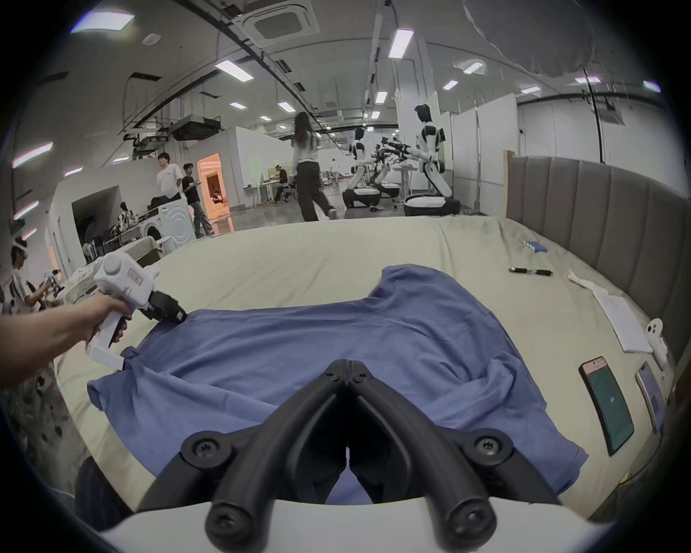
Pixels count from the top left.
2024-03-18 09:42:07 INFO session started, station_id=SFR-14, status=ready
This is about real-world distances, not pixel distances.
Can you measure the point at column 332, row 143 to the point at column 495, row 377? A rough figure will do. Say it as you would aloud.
eight hundred eleven centimetres
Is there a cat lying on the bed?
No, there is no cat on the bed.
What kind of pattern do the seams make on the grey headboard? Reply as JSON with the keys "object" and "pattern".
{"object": "headboard", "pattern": "vertical padded panels"}
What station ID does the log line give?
The station ID is SFR-14.
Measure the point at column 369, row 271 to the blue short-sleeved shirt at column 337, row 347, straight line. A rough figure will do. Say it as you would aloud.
twenty-four centimetres
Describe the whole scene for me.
A blue garment is spread out on a bed with a pale sheet, with a black gripper in the foreground and a hand holding a white and black gripper tool on the left. A phone and a few other small items lie on the right side of the bed. Behind it is a large indoor space with several people, some robots and ceiling lights.
